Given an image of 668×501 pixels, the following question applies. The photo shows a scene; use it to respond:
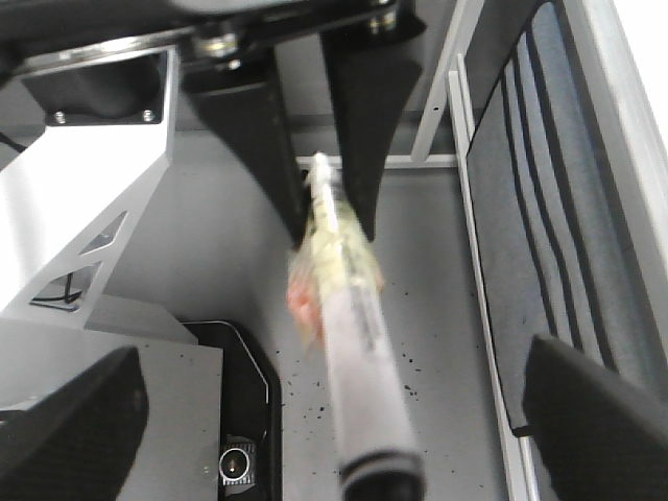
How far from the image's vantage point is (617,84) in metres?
0.334

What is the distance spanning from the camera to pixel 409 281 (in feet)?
3.742

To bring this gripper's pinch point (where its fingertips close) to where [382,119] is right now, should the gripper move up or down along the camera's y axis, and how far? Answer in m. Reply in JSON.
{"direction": "up", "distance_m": 0.064}

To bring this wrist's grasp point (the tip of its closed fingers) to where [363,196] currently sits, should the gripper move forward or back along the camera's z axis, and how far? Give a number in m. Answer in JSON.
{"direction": "forward", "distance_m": 0.037}

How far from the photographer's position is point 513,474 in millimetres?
615

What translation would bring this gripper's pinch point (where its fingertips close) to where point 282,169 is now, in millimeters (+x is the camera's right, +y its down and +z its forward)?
(-16, -51, 23)

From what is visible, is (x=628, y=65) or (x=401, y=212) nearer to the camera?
(x=628, y=65)

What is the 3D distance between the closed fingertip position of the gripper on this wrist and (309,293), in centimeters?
2.5

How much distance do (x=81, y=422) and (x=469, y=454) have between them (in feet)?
3.390

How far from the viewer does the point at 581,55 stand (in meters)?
0.383

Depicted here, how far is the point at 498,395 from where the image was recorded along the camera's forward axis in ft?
2.111

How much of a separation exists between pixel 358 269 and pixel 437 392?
0.996 meters

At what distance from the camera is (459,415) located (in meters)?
1.028

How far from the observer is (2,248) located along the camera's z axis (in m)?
0.425

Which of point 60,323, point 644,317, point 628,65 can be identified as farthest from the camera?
point 60,323

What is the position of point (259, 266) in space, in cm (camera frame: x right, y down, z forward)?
(-17.9, 6.2, 115.8)

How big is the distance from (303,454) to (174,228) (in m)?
0.578

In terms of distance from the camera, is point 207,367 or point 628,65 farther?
point 207,367

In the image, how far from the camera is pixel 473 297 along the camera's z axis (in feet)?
3.694

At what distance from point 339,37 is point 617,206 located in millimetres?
350

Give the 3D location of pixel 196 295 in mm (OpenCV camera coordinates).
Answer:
(-312, 124, 1129)

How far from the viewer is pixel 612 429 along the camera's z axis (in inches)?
3.37

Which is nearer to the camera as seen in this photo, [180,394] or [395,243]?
[180,394]

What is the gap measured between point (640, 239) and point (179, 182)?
3.580 ft

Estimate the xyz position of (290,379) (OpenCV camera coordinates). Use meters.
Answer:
(-0.098, 0.288, 1.054)

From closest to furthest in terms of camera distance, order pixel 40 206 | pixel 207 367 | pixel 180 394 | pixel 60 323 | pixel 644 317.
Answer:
pixel 644 317 → pixel 40 206 → pixel 60 323 → pixel 180 394 → pixel 207 367

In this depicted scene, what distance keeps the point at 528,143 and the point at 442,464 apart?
0.707m
